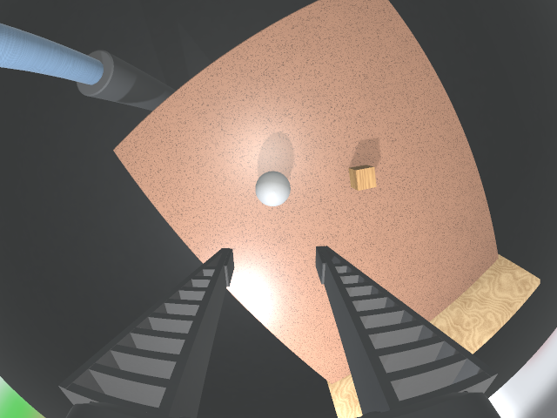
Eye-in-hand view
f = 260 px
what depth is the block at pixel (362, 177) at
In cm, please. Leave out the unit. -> 41.4
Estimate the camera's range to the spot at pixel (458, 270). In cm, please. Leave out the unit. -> 53.5
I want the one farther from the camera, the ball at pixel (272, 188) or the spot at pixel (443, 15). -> spot at pixel (443, 15)
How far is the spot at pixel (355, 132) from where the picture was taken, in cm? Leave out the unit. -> 42.8
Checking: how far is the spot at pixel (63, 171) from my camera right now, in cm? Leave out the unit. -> 99.7
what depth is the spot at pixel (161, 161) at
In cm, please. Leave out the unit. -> 41.3
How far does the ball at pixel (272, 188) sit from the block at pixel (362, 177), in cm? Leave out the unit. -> 15.3
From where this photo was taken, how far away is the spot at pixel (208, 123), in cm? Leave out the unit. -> 40.4
